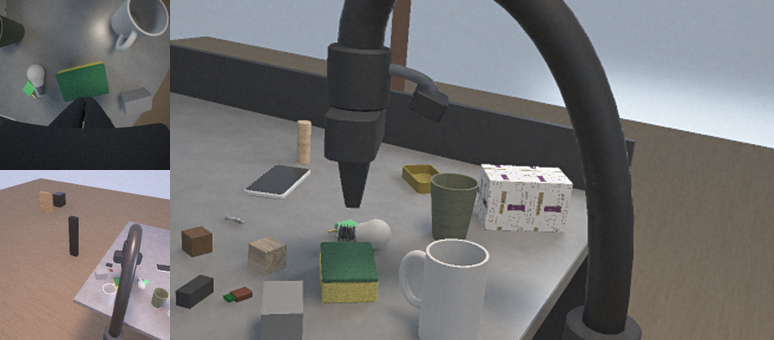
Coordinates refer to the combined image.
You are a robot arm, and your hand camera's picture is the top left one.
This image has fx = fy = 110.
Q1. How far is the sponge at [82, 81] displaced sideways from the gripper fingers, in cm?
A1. Something like 1 centimetre left.

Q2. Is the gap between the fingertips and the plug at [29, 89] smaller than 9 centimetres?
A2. No

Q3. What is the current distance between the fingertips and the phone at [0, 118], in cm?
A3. 39 centimetres in a straight line.

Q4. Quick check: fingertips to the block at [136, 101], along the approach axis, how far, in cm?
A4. About 6 centimetres.

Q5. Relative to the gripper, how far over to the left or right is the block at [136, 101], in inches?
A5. It's 4 inches right.

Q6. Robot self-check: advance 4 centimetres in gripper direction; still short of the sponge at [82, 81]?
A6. Yes

